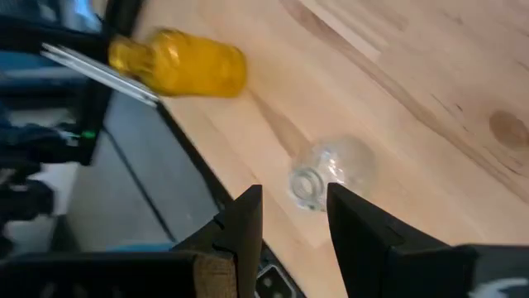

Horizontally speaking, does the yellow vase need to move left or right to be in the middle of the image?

right

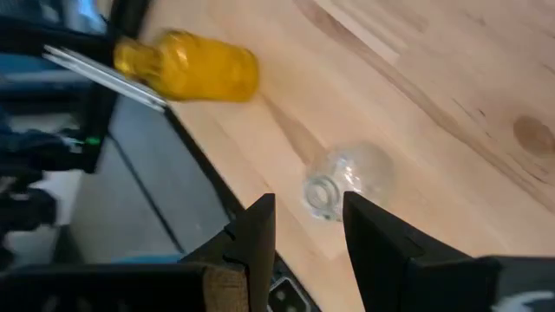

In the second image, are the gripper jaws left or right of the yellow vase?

right

